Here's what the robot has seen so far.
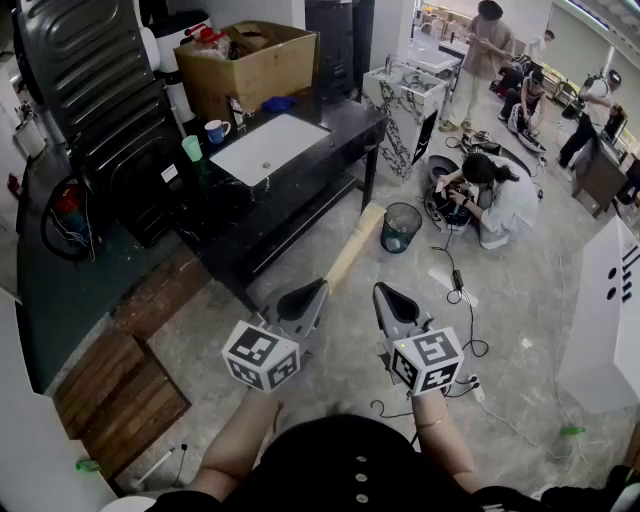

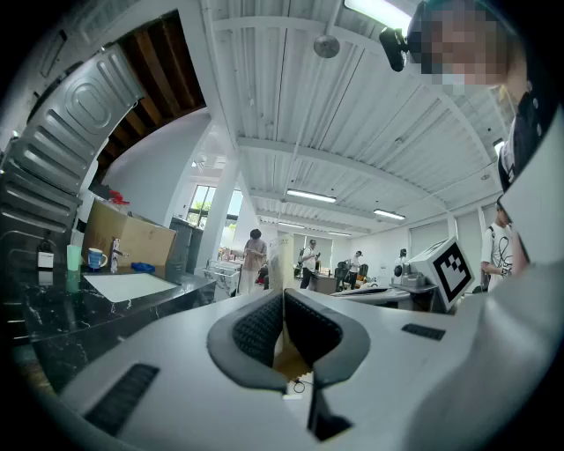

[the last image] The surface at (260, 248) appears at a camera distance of 274 cm.
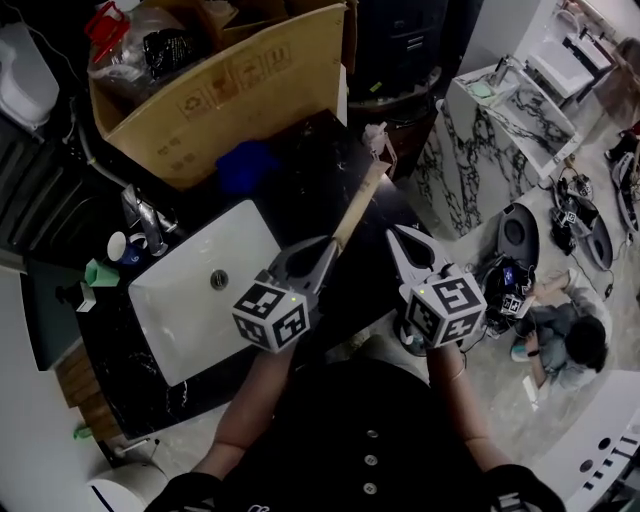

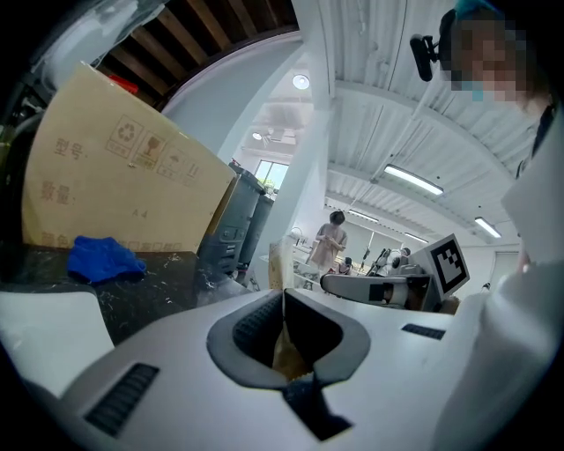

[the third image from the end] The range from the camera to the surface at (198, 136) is 128 cm.
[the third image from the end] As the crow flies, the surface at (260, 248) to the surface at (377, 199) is 330 cm.
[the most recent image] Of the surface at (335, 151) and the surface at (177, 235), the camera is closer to the surface at (177, 235).
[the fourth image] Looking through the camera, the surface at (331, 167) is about 277 cm away.
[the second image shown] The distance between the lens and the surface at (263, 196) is 372 cm.
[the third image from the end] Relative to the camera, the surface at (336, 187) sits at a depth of 303 cm.
